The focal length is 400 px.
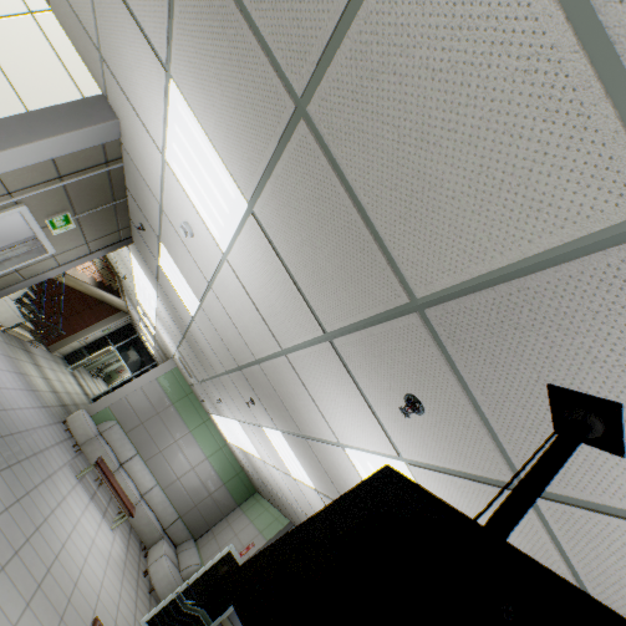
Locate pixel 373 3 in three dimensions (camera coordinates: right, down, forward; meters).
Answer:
(0.19, -0.95, 1.23)

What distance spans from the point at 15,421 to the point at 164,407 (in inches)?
187

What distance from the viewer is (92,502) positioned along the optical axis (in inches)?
364

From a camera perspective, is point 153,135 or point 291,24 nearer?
point 291,24

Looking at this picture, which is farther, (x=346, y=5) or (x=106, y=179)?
(x=106, y=179)

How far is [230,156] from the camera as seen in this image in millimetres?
2515

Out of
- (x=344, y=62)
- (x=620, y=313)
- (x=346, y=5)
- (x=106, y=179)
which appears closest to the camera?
(x=620, y=313)

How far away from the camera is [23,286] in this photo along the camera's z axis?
6370 millimetres

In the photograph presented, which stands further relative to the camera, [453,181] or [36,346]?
[36,346]

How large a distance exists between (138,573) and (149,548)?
159 centimetres

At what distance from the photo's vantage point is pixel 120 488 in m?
9.83

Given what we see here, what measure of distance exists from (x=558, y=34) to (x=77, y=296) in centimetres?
1968

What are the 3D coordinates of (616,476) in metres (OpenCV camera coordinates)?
(1.07, 0.58, 1.35)

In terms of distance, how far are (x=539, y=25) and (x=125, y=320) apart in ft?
66.0

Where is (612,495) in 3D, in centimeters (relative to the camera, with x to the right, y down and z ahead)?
(110, 67, 140)

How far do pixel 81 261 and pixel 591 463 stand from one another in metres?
7.29

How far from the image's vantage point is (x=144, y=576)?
9.43m

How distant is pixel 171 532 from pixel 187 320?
7961 millimetres

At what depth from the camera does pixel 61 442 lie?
9.89 meters

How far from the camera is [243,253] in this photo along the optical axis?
317cm

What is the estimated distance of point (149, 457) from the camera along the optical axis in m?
11.9

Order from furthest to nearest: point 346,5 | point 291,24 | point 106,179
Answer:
1. point 106,179
2. point 291,24
3. point 346,5

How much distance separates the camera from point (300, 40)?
5.12 ft
